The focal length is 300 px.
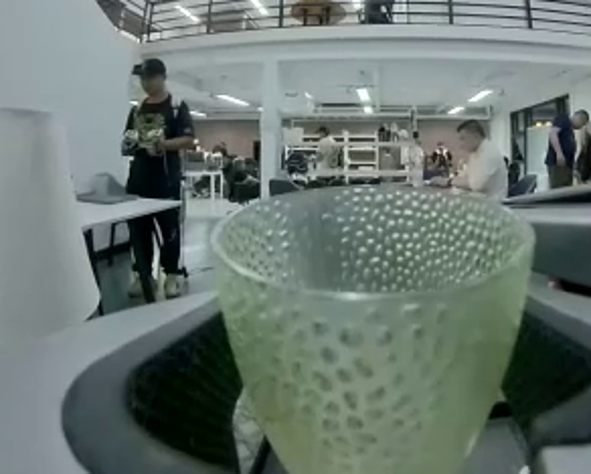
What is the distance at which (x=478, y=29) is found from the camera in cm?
282.9

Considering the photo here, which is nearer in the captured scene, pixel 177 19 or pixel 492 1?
pixel 492 1

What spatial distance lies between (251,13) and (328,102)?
2.290 meters

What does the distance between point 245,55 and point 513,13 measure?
13.359ft

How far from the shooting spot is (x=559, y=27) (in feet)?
8.858

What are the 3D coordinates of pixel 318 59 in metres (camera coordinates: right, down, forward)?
(0.247, -2.388, 3.682)

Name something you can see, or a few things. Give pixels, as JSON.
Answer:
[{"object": "cup", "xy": [371, 337]}]

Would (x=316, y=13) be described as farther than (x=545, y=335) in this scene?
Yes

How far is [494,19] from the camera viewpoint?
9.799 ft

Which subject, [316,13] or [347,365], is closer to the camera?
[347,365]

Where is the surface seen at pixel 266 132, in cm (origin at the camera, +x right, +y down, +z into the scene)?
(-43.3, -139.0, 402.8)

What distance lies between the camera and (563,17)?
102.91 inches

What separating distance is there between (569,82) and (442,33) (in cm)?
305.1

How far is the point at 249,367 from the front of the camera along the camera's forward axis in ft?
0.312

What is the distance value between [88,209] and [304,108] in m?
3.521

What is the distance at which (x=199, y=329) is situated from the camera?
97 millimetres

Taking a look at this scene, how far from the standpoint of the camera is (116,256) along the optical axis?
9.392 feet

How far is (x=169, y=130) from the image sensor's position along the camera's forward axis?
76.90 inches
